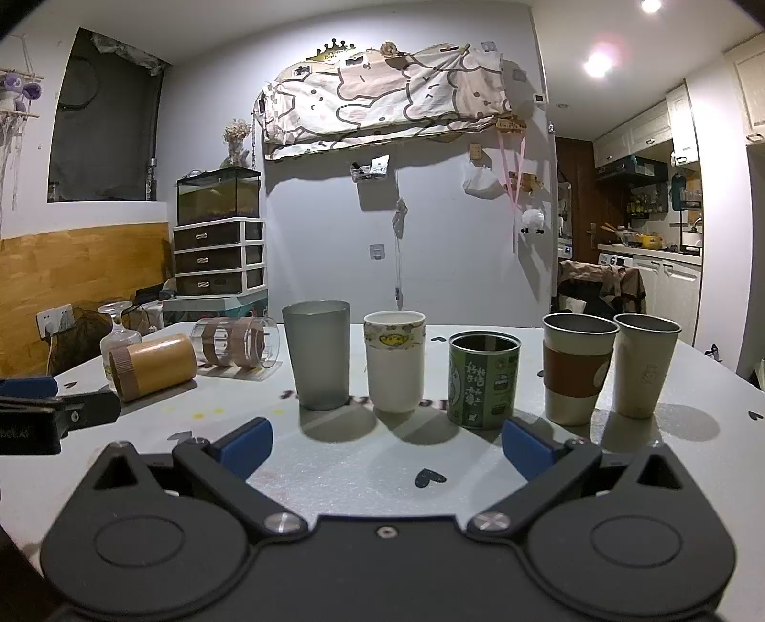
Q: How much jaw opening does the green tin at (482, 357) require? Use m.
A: ~0.067 m.
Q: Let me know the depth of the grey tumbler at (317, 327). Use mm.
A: ~356 mm.
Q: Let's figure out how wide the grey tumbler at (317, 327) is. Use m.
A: ~0.065 m.
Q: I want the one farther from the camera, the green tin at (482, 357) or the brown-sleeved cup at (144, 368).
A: The brown-sleeved cup.
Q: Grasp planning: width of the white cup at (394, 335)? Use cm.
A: ~5.8 cm.
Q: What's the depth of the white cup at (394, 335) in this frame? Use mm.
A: ~338 mm.
